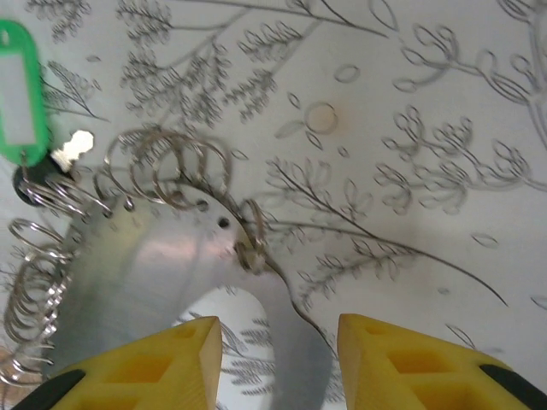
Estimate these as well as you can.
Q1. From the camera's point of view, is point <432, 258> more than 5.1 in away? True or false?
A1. False.

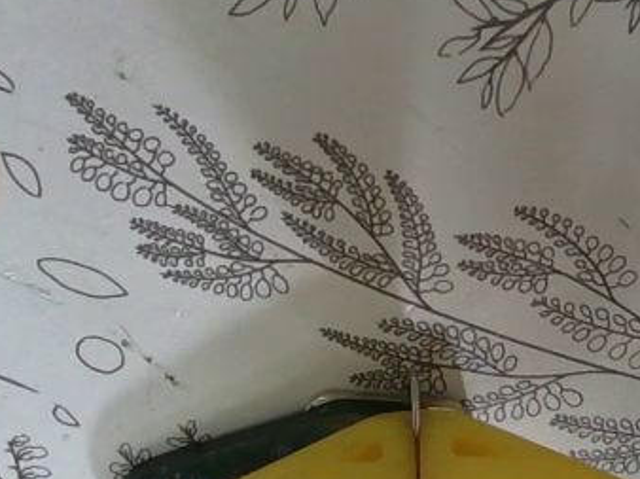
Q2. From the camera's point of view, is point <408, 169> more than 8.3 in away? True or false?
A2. False.

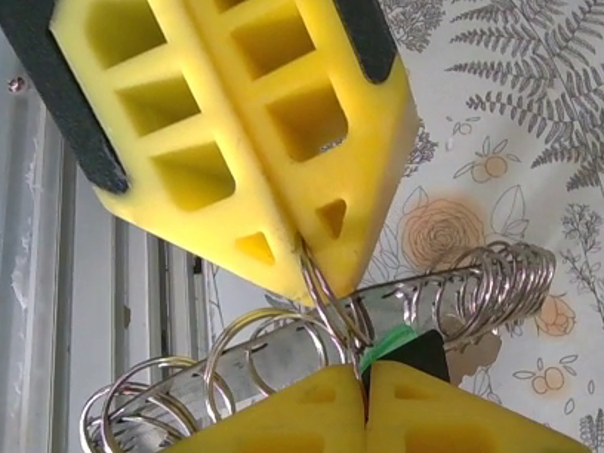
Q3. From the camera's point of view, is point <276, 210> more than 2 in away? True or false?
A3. True.

